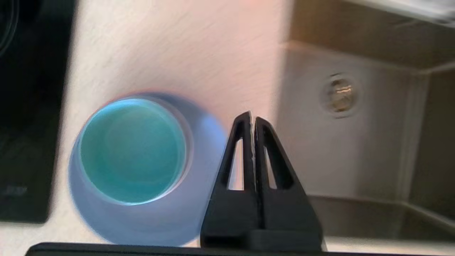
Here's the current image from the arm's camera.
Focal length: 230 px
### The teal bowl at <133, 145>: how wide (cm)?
It measures about 13.4 cm.

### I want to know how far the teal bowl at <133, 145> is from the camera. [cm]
The camera is 31.9 cm from the teal bowl at <133, 145>.

